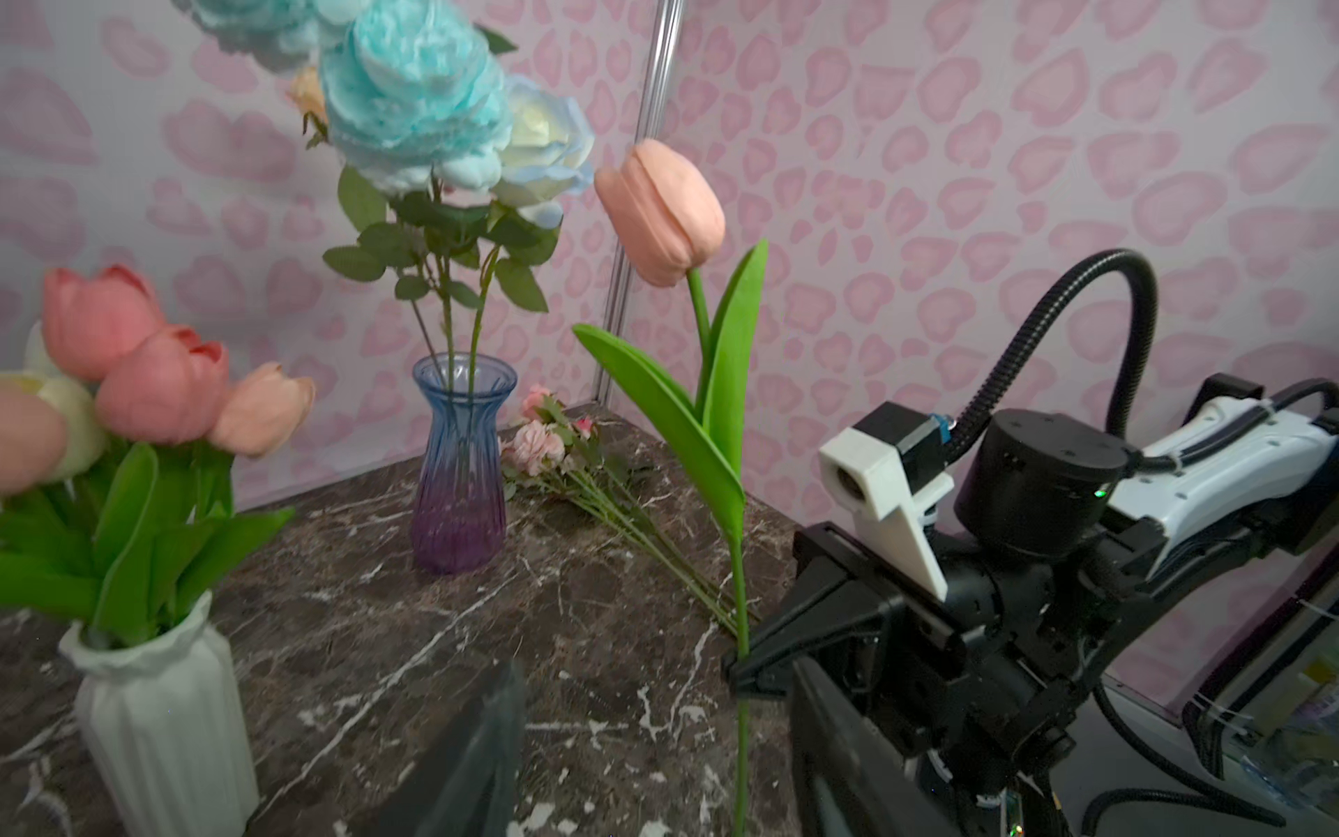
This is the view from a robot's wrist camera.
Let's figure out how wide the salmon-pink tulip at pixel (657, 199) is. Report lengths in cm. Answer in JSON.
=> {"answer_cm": 3.2}
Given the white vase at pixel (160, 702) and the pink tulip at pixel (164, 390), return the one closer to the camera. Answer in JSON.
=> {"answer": "pink tulip"}
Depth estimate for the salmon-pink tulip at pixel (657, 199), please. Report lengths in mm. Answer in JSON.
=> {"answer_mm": 145}
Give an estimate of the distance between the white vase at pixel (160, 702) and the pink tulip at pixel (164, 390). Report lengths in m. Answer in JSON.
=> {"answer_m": 0.172}
